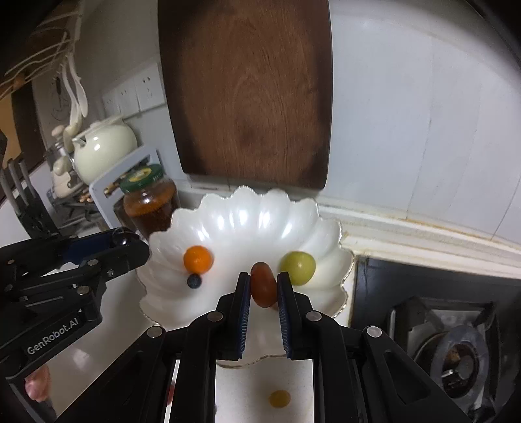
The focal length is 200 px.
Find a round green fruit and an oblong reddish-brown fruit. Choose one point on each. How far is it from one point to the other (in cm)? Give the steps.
Round green fruit: at (298, 264), depth ≈ 24.3 cm
Oblong reddish-brown fruit: at (263, 285), depth ≈ 11.6 cm
Gap across the image ≈ 4.6 cm
Depth gap = 24.3 − 11.6 = 12.7 cm
Total distance = √(gap across the image² + depth gap²) = √(4.6² + 12.7²) = 13.5 cm
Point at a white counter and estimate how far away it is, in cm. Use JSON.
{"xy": [293, 377], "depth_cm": 17.8}
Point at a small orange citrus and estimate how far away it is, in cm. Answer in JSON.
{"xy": [198, 259], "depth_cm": 27.8}
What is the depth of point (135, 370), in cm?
4.4
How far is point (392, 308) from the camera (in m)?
0.212
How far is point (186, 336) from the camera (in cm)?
6.1
